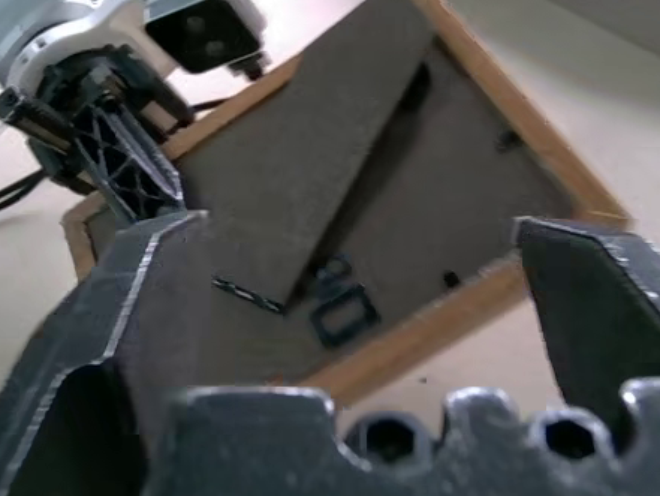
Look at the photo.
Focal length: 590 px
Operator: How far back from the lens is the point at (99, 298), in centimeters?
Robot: The estimated depth of the point at (99, 298) from the camera is 7.0 cm.
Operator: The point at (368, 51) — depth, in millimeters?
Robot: The distance from the camera to the point at (368, 51) is 199 mm.
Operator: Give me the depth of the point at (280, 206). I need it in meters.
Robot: Relative to the camera, the point at (280, 206) sits at a depth of 0.190 m.
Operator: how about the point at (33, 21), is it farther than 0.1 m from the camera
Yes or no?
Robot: yes
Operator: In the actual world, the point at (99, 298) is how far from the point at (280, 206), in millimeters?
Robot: Straight-line distance, the point at (99, 298) to the point at (280, 206): 122 mm.
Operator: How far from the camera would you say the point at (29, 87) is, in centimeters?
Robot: From where the picture was taken, the point at (29, 87) is about 23.1 cm away.
